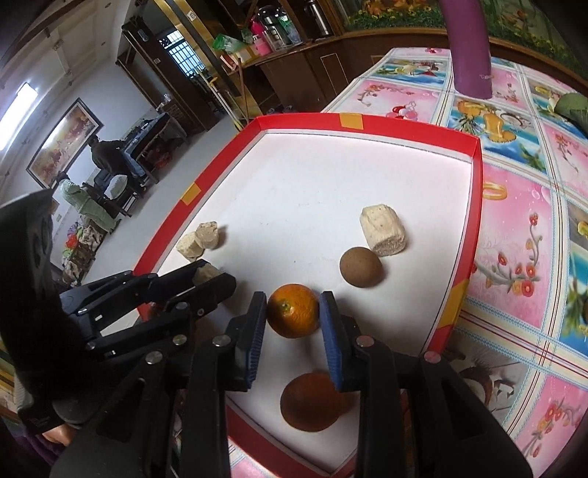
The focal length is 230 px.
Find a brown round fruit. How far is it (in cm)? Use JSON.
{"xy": [361, 271], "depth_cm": 11.8}
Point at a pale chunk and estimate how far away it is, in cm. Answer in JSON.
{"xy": [383, 231], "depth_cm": 11.9}
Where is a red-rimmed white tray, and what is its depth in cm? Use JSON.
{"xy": [474, 206], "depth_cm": 10.6}
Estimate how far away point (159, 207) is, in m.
2.302
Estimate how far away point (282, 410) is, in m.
0.090
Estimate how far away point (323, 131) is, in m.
0.218
